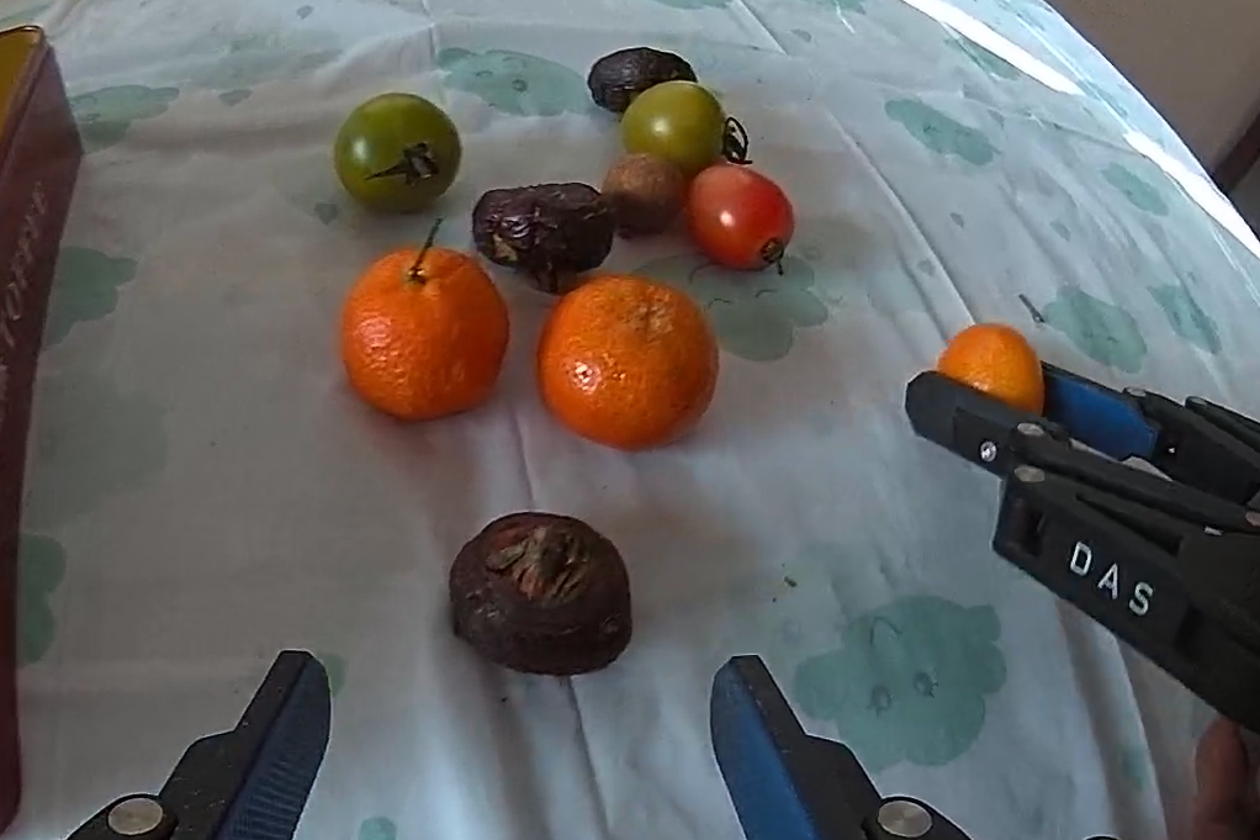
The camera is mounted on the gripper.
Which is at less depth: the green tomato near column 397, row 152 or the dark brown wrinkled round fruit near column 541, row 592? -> The dark brown wrinkled round fruit
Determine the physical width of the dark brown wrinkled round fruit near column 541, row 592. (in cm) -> 4 centimetres
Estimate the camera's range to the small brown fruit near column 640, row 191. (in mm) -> 210 millimetres
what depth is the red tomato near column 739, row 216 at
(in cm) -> 20 centimetres
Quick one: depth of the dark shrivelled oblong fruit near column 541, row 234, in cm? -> 19 centimetres
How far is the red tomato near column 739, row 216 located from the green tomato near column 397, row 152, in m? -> 0.10 metres
